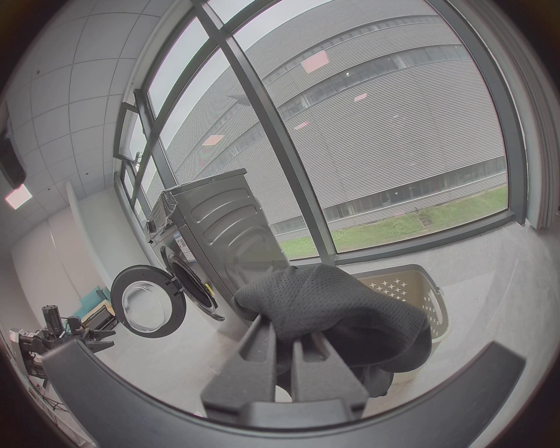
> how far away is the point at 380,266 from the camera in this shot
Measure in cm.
84.3
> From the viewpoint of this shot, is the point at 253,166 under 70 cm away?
No
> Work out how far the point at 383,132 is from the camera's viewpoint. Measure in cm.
66.9
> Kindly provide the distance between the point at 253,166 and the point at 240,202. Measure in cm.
57.9
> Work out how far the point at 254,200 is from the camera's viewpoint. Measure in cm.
70.6
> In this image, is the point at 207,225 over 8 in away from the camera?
Yes
